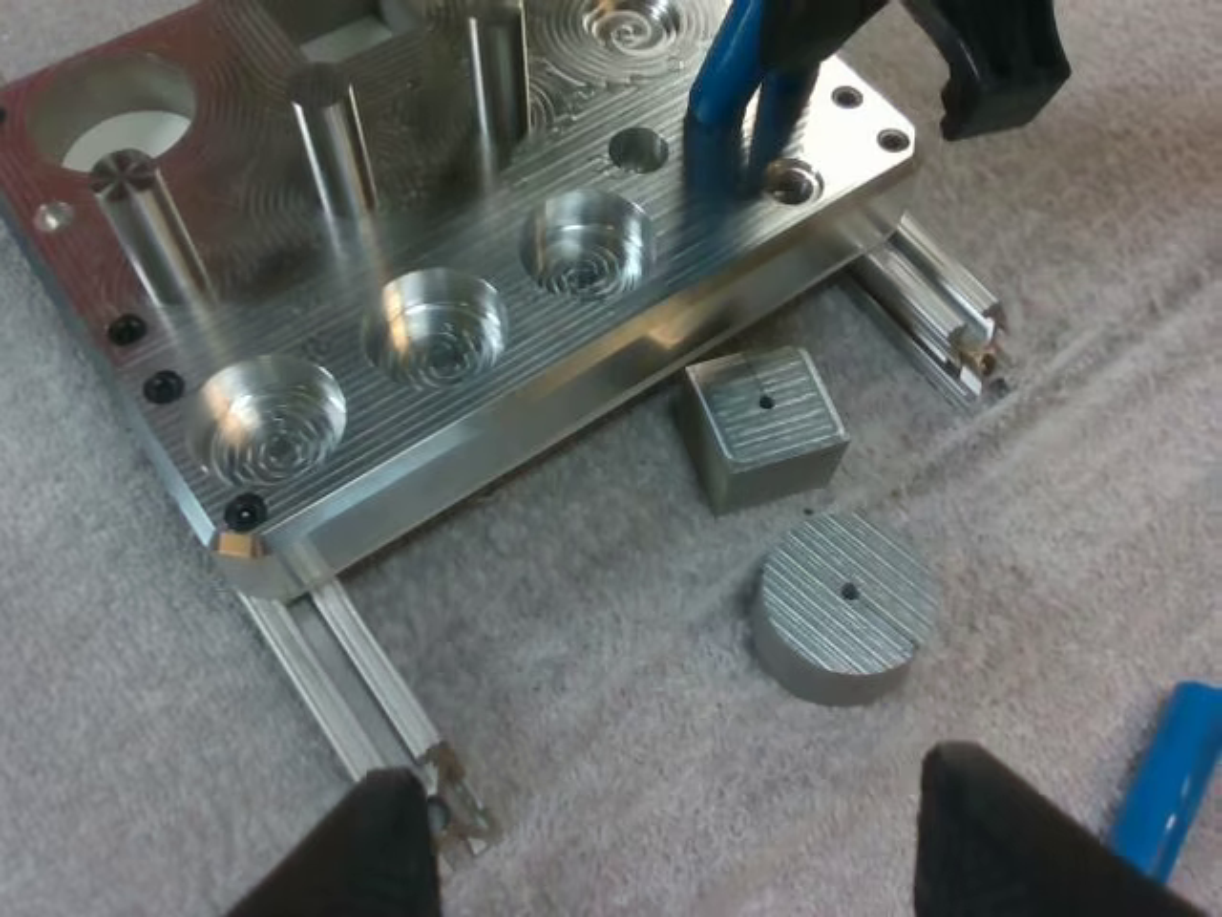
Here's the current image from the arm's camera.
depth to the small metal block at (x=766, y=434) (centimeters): 34.6
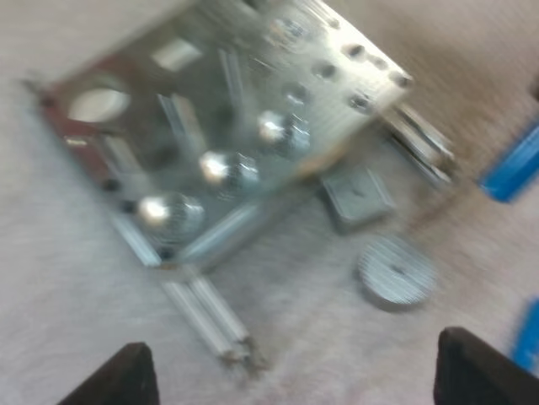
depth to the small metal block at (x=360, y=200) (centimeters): 39.0
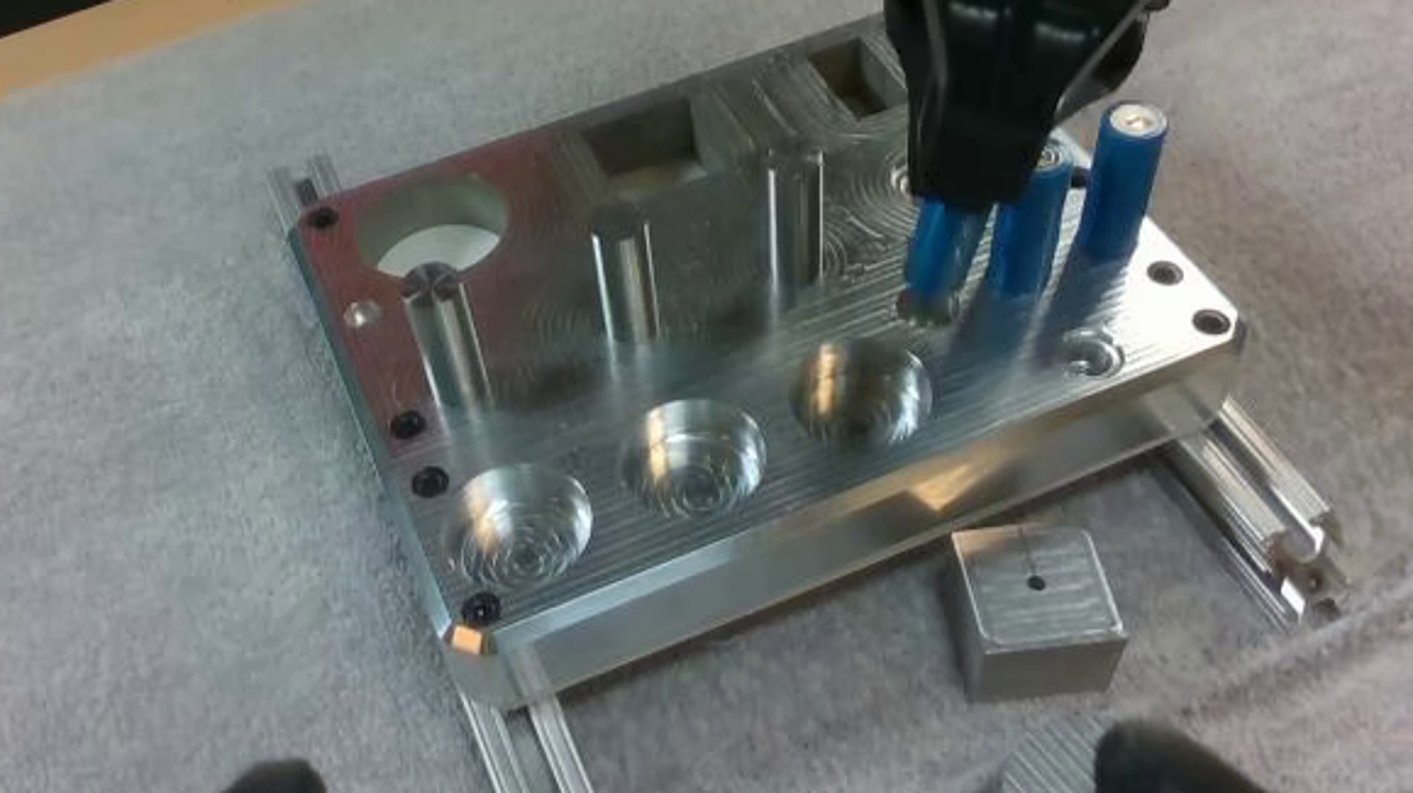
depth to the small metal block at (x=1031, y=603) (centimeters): 40.7
